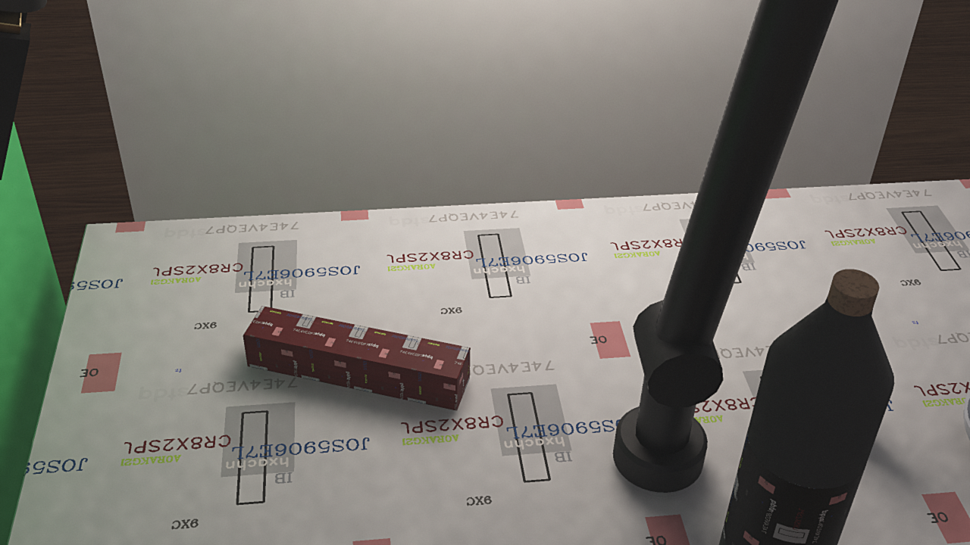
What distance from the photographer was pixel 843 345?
2.474 feet

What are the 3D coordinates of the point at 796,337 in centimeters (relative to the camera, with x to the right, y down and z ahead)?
(21.4, 4.5, 78.0)

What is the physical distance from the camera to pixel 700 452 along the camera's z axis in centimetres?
99.6

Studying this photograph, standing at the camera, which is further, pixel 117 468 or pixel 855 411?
pixel 117 468

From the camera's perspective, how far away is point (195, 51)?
145.8cm

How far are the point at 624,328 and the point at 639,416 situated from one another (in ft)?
0.634

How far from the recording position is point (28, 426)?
46.96 inches

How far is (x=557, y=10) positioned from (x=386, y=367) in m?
0.632

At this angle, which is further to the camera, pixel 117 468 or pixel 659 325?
pixel 117 468

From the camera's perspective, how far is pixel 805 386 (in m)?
0.768

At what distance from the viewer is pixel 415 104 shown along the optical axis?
154.8 centimetres

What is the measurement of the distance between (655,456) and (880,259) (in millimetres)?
443

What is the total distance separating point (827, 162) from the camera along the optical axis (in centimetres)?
169.6

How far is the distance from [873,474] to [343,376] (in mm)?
498

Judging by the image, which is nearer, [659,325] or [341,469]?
[659,325]

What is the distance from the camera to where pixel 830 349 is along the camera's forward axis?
757 mm

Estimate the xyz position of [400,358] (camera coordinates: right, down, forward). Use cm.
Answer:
(-8.0, 8.1, 106.6)
